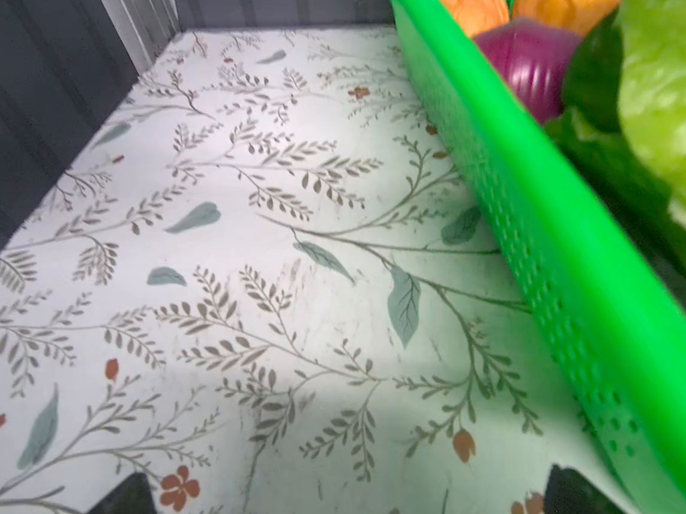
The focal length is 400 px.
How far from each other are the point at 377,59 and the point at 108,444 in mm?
291

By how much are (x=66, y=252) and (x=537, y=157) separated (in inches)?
9.52

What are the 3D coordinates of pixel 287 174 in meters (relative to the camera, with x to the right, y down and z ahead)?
(-0.034, -0.047, 0.249)

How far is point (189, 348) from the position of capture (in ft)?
0.608

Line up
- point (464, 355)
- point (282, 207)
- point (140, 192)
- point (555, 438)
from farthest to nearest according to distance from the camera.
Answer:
point (140, 192) → point (282, 207) → point (464, 355) → point (555, 438)

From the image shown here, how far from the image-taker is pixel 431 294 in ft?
0.617

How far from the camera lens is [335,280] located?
19.8 cm

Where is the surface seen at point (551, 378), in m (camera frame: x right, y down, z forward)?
(0.083, 0.046, 0.159)

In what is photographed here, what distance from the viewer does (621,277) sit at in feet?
0.247

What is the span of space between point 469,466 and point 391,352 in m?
0.050

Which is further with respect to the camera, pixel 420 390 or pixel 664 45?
pixel 420 390

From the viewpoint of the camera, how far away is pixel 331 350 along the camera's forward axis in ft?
0.581

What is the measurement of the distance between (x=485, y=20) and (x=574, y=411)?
0.193 metres

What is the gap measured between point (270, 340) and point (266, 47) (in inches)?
10.32

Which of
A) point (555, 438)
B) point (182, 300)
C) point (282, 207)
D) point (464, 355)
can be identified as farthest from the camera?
point (282, 207)

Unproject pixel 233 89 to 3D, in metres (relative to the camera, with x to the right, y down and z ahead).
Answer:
(-0.084, -0.120, 0.313)

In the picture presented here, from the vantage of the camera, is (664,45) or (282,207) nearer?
(664,45)

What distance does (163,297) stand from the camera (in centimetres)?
20.3

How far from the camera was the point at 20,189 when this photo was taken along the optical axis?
0.298 meters

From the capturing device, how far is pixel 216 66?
0.338 m

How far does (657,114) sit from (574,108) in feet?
0.127

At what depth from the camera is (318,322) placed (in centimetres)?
18.6

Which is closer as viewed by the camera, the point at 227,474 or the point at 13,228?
the point at 227,474
